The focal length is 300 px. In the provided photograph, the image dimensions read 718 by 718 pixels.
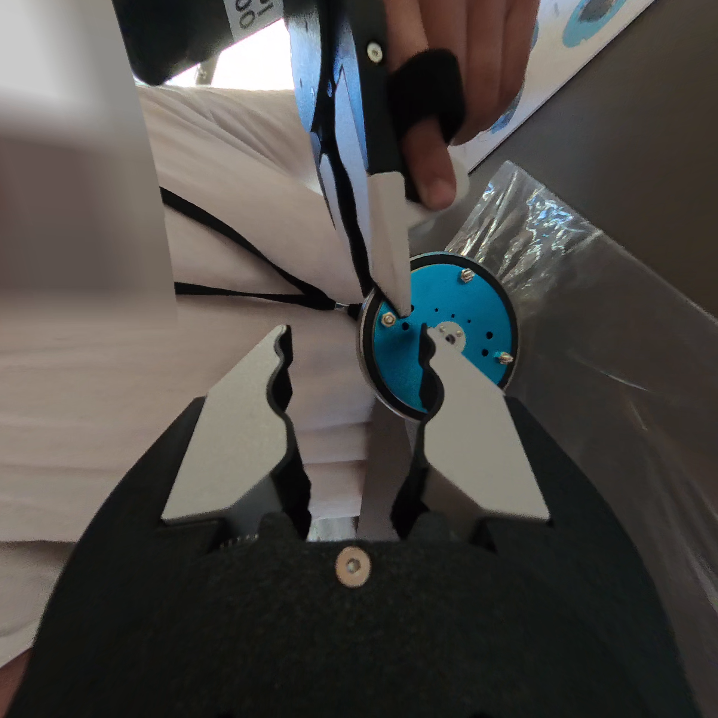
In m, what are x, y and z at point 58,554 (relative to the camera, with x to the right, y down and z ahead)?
(-0.212, 0.138, 0.213)

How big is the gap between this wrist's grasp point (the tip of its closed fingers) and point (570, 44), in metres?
0.232

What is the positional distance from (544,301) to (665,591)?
0.430ft

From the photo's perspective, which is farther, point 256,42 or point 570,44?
point 256,42

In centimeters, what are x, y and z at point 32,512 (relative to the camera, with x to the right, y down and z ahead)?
(-22.1, 10.4, 20.4)

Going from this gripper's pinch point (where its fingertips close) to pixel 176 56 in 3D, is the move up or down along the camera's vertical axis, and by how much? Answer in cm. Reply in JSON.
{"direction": "up", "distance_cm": 12.2}

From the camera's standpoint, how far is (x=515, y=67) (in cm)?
14.3

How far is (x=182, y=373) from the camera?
0.249 m

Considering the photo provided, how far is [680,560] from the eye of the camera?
106mm

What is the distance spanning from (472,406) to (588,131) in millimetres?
189

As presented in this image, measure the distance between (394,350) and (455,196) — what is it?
7.8cm

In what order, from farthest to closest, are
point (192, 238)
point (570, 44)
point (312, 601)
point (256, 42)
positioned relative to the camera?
point (256, 42)
point (192, 238)
point (570, 44)
point (312, 601)

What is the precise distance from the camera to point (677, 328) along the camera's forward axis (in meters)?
0.120

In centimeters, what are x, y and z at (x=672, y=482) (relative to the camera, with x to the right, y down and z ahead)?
(11.6, 4.6, 11.2)

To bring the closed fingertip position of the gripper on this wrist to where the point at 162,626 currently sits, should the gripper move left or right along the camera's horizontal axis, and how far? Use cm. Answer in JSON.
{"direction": "left", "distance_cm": 2.7}

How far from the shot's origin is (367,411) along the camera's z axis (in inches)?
11.72

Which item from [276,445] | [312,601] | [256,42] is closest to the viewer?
[312,601]

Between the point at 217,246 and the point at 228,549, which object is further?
the point at 217,246

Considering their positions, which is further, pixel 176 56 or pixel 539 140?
pixel 539 140

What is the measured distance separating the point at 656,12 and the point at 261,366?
0.848 ft

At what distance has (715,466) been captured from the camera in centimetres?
10.4

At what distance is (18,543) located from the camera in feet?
0.664

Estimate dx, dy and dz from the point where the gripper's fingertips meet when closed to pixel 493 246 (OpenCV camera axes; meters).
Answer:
(0.095, -0.063, 0.058)

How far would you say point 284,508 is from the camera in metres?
0.075

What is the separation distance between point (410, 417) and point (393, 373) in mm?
25

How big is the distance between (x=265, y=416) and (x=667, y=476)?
147 mm

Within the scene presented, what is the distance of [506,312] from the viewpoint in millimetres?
169
